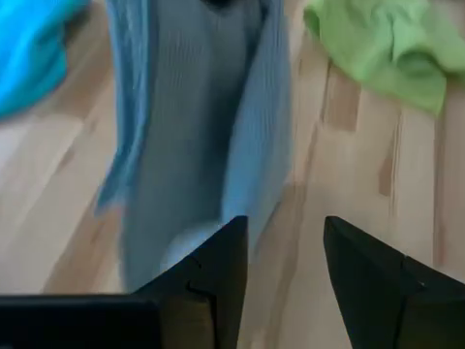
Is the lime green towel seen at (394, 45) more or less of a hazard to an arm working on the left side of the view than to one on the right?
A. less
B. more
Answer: A.
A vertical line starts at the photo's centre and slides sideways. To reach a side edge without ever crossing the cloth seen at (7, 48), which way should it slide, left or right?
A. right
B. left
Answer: A.
